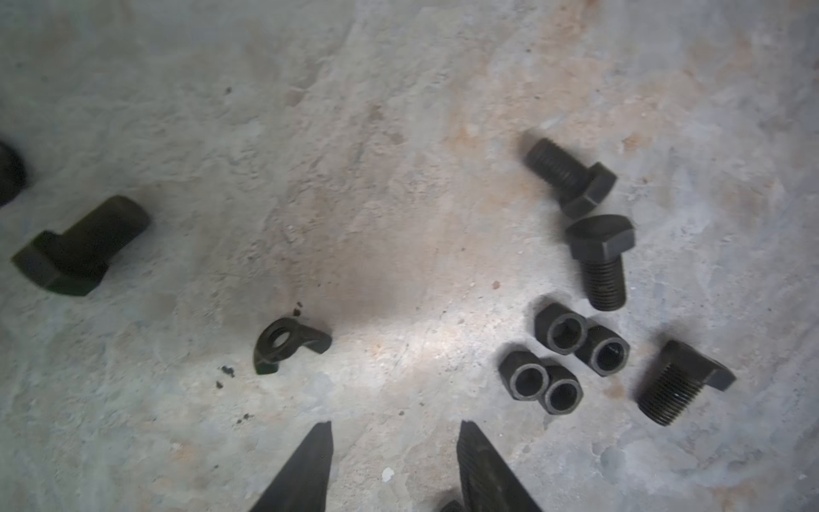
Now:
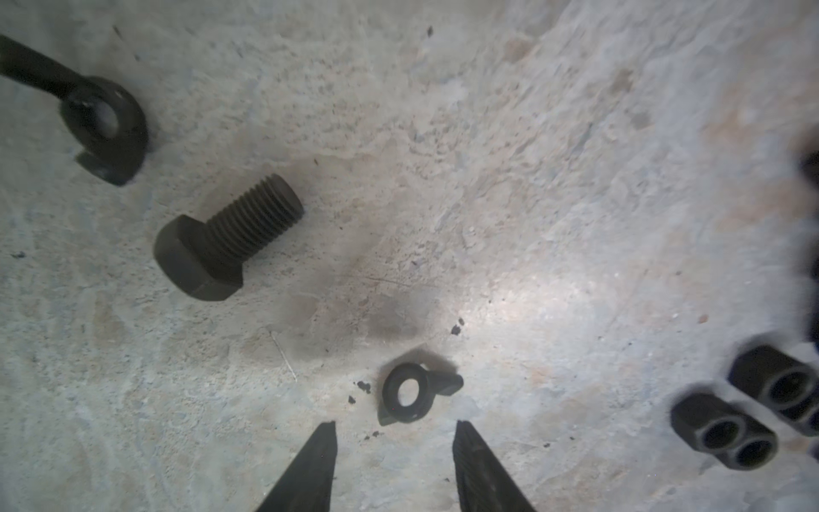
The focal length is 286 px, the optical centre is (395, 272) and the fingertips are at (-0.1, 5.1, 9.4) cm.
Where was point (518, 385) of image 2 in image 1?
[362, 357]
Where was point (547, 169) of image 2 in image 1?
[338, 177]
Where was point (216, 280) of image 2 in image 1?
[67, 275]
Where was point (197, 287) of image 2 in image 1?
[47, 281]
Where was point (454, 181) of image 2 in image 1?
[268, 192]
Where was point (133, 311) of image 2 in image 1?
[19, 319]
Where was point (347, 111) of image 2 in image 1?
[178, 147]
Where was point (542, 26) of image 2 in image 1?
[308, 81]
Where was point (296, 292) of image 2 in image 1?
[157, 290]
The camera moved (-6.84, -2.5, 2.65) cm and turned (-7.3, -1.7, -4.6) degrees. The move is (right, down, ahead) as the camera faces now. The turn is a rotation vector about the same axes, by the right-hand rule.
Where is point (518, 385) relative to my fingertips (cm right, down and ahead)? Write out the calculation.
In image 1: (362, 357)
Lens distortion: small
Without the rotation = (362, 357) rotated by (7.3, 1.7, 4.6) degrees = (366, 316)
Parallax in x = 366 - 518 = -152 px
Pixels from centre = 366 - 395 = -29 px
Depth = (focal length * move right - pixels from centre * move ahead) / parallax = (286 * (-6.84) - (-29) * 2.65) / (-152) = (-1956.24 - (-76.85)) / (-152) = -1879.39 / (-152) = 12.4 cm
Right of the camera: about 5.4 cm
Down from the camera: about 4.6 cm
From the fingertips = (right, down, depth) - fingertips = (5.4, 4.6, 12.4) - (-0.1, 5.1, 9.4) = (5.5, -0.5, 3.0) cm
Would closing now pinch that exact spot? no
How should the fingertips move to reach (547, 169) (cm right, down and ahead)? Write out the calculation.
In image 1: (338, 177)
Lens distortion: small
Without the rotation = (338, 177) rotated by (7.3, 1.7, 4.6) degrees = (354, 131)
Parallax in x = 354 - 547 = -193 px
Pixels from centre = 354 - 395 = -41 px
Depth = (focal length * move right - pixels from centre * move ahead) / parallax = (286 * (-6.84) - (-41) * 2.65) / (-193) = (-1956.24 - (-108.65)) / (-193) = -1847.59 / (-193) = 9.6 cm
Right of the camera: about 5.1 cm
Down from the camera: about -3.2 cm
From the fingertips = (right, down, depth) - fingertips = (5.1, -3.2, 9.6) - (-0.1, 5.1, 9.4) = (5.2, -8.3, 0.2) cm
Would closing now pinch that exact spot? no
